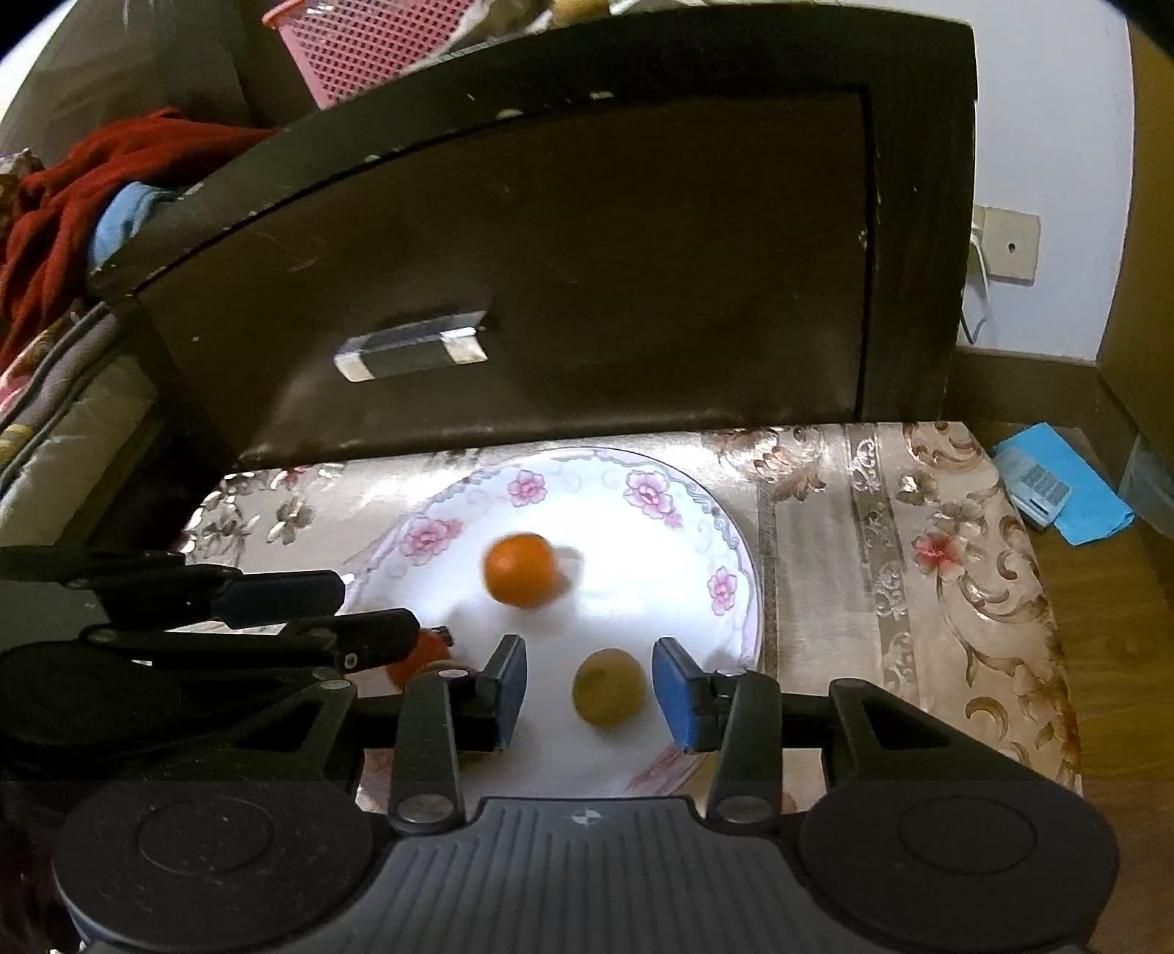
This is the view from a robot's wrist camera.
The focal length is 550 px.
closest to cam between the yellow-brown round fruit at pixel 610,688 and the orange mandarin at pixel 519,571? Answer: The yellow-brown round fruit.
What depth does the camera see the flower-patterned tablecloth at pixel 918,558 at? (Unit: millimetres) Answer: About 205 mm.
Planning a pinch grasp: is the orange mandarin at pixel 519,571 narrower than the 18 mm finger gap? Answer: No.
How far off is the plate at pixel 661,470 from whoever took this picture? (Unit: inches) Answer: About 9.2 in.
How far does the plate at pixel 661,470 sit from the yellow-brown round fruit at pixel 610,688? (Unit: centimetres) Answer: About 9.7 cm.
